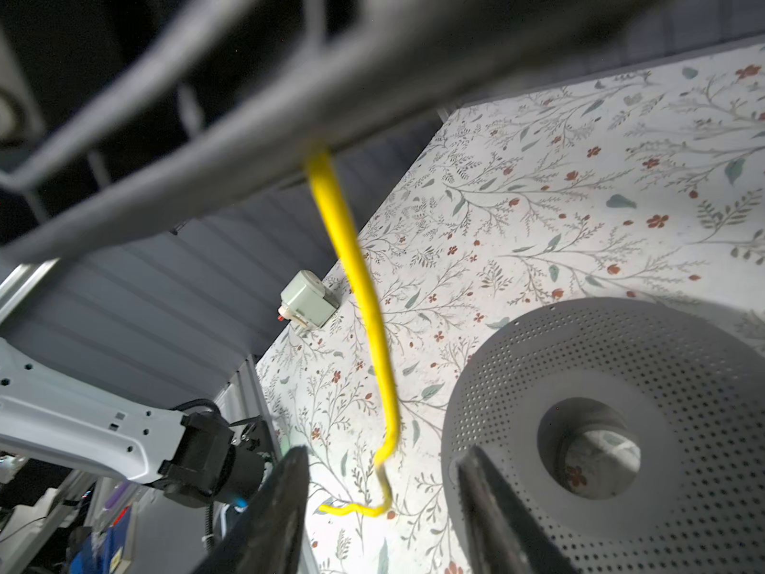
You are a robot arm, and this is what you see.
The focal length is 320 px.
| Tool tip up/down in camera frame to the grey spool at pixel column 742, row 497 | Down. |
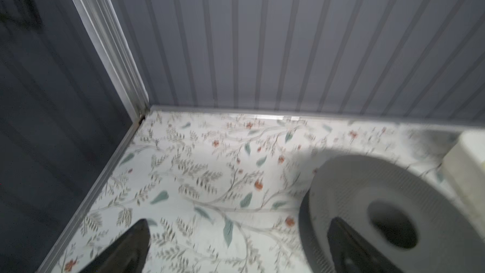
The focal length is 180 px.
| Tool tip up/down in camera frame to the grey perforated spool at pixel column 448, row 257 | Down. |
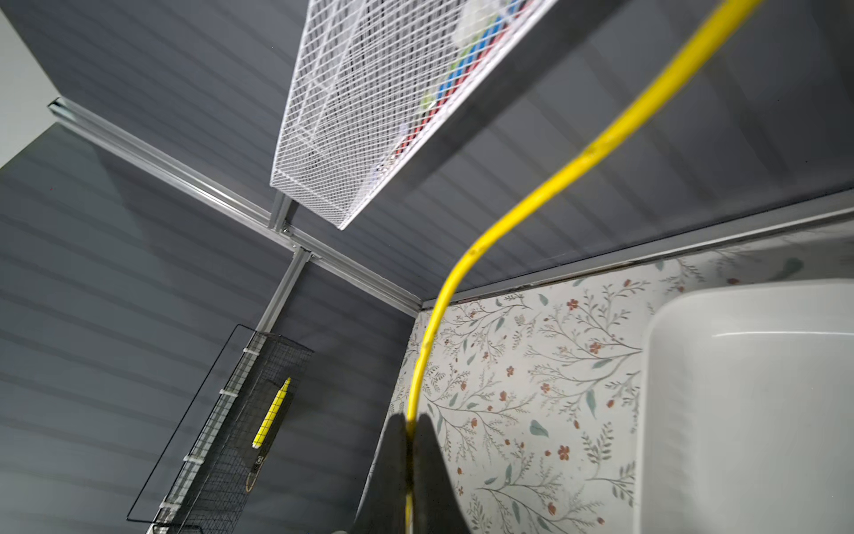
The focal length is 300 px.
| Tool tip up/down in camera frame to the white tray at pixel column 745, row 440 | Down. |
